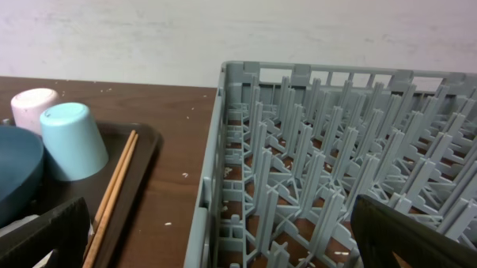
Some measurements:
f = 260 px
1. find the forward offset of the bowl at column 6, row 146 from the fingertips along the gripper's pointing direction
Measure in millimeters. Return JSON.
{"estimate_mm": 225}
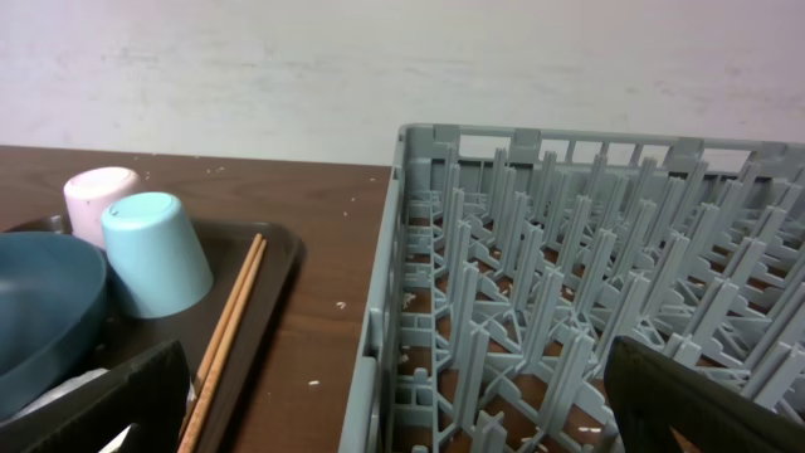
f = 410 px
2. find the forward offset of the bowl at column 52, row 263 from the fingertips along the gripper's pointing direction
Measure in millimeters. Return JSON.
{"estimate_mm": 225}
